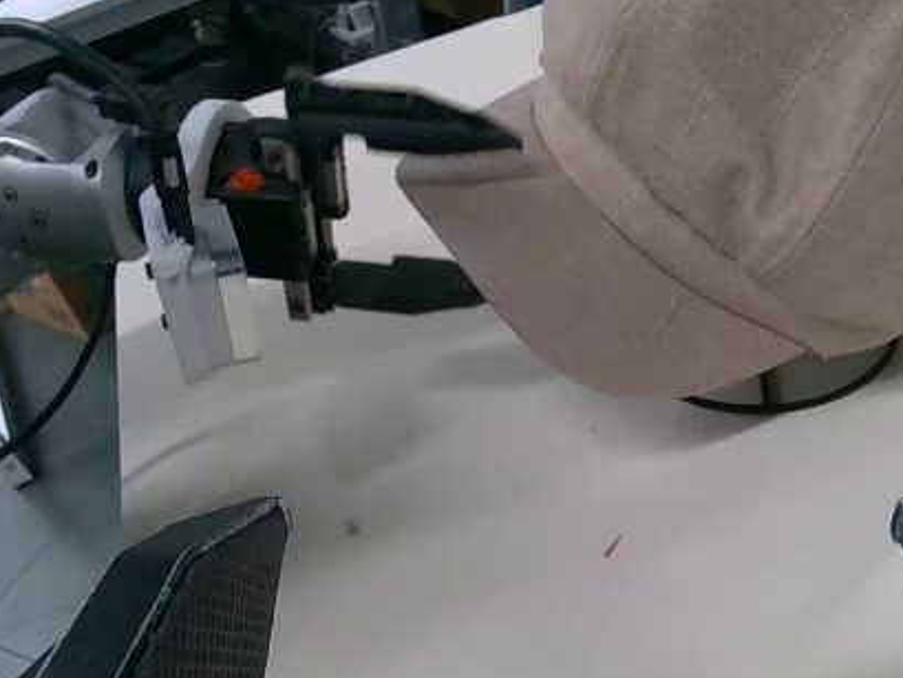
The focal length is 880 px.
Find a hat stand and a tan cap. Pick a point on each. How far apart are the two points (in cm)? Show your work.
Hat stand: at (809, 383), depth ≈ 36.7 cm
Tan cap: at (782, 124), depth ≈ 27.1 cm
Gap in the image plane ≈ 8.6 cm
Depth gap = 36.7 - 27.1 = 9.6 cm
Total distance = √(gap in the image plane² + depth gap²) = √(8.6² + 9.6²) = 12.9 cm
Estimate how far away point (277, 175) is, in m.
0.308
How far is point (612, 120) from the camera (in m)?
0.283
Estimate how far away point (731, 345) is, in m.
0.311
